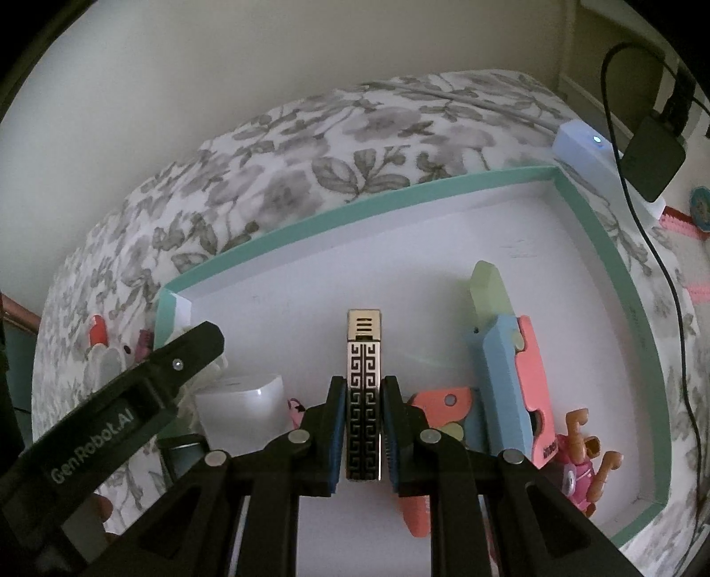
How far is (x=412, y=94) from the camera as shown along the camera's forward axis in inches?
9.05

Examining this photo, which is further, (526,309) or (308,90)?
(308,90)

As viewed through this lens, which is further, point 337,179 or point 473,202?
point 337,179

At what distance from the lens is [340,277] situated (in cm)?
16.4

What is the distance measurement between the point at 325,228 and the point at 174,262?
0.549 ft

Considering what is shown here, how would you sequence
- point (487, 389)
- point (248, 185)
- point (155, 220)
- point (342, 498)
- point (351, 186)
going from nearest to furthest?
point (487, 389)
point (342, 498)
point (351, 186)
point (248, 185)
point (155, 220)

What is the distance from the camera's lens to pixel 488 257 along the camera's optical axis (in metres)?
0.147

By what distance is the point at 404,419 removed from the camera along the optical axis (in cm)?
8.7

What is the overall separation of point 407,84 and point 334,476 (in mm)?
371

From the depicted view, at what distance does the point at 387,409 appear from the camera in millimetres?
95

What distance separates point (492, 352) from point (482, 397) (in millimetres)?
20

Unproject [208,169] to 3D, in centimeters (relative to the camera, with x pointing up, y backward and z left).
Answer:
(17.4, -26.3, 18.4)

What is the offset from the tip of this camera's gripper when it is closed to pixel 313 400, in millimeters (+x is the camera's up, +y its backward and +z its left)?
(-11, -13, 26)

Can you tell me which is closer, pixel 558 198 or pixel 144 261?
pixel 558 198

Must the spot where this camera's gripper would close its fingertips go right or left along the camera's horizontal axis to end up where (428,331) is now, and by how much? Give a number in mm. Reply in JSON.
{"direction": "right", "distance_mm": 35}

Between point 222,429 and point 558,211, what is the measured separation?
9.16 inches

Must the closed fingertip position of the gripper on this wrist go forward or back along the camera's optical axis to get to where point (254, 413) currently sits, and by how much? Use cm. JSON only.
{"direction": "back", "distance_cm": 3.2}

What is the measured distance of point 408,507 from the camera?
0.323 ft

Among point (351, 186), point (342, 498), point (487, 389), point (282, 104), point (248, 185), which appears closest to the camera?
point (487, 389)

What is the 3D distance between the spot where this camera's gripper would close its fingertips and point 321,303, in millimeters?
58

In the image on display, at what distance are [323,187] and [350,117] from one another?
4.36 inches

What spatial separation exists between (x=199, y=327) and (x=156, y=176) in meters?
0.399

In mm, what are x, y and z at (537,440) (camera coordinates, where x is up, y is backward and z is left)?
(-52, -86, -73)

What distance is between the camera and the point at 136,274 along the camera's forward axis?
0.765ft

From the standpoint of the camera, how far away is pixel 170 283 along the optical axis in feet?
0.538

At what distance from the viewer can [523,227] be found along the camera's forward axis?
14.7 centimetres

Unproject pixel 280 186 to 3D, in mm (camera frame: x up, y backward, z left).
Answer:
(106, -207, 67)
